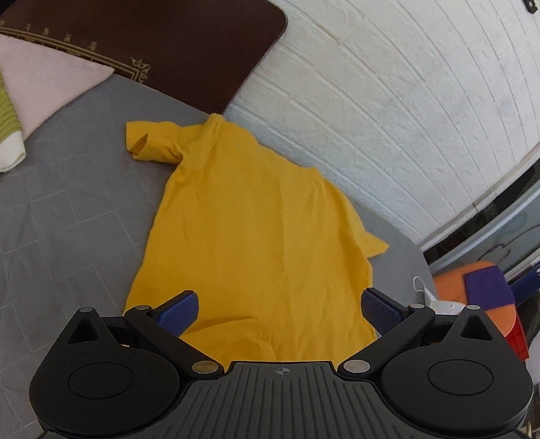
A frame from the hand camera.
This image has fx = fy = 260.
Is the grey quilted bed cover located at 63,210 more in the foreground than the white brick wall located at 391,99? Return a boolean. True
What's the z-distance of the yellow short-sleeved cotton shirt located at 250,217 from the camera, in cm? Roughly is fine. 34 cm
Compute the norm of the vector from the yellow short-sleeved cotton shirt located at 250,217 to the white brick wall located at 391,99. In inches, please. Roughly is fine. 16 in
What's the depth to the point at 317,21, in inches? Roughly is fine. 14 in
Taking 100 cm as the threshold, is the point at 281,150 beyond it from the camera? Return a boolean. False
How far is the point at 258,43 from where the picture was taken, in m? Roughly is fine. 0.37 m
